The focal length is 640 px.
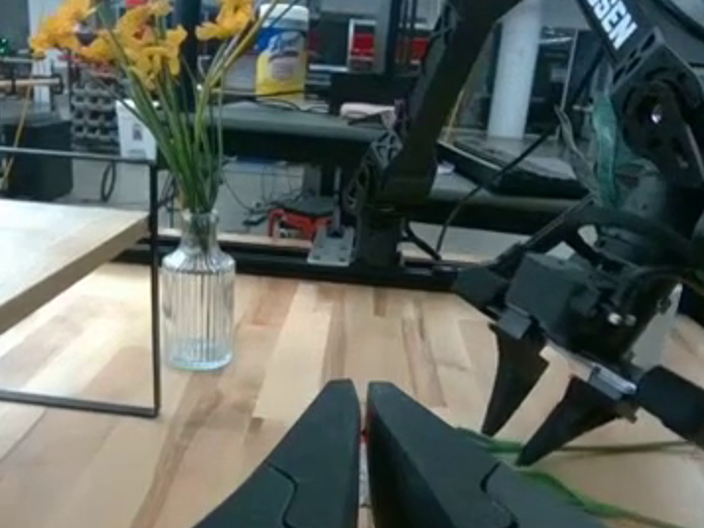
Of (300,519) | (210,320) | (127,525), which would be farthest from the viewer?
(210,320)

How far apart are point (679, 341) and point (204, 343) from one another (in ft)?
1.699

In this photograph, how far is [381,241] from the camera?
2.548 ft

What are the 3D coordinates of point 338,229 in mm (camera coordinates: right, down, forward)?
(-20, -44, 850)

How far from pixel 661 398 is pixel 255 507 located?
0.364 m

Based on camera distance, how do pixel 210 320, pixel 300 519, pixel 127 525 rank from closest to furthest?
pixel 300 519, pixel 127 525, pixel 210 320

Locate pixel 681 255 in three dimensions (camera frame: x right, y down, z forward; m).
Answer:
(0.190, -0.004, 0.384)

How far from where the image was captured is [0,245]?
0.328 m

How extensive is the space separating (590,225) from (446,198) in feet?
2.028

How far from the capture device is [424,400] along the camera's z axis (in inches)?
20.93

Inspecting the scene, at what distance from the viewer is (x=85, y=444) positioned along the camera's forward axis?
0.423 m

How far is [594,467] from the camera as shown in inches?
18.27

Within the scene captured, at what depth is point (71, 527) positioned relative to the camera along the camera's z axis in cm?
34.3

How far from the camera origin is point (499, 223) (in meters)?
1.044

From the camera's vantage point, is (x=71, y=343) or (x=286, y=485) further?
(x=71, y=343)

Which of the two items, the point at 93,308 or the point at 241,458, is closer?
the point at 241,458

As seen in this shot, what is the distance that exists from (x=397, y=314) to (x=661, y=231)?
35.5cm

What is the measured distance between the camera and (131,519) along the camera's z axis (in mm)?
355

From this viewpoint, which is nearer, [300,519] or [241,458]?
[300,519]

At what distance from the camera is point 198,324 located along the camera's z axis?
0.526 meters

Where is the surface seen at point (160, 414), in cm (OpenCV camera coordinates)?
(-14.5, 11.4, 46.9)

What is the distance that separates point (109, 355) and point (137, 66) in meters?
0.249

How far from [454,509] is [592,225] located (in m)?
0.399
